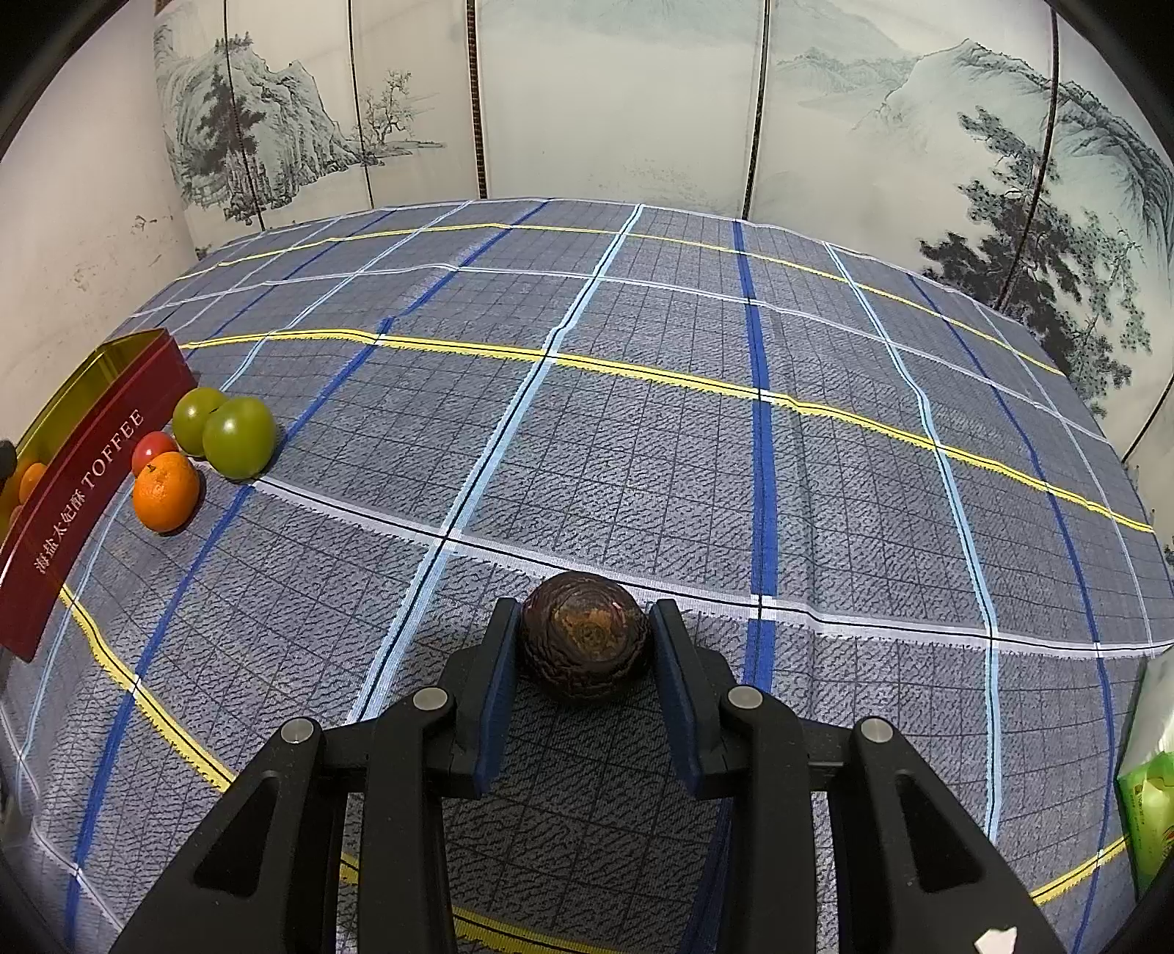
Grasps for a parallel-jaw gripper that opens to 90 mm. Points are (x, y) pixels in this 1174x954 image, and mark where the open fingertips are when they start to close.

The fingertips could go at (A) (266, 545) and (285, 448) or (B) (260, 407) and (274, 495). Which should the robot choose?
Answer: B

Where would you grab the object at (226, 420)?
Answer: [[210, 495], [286, 412]]

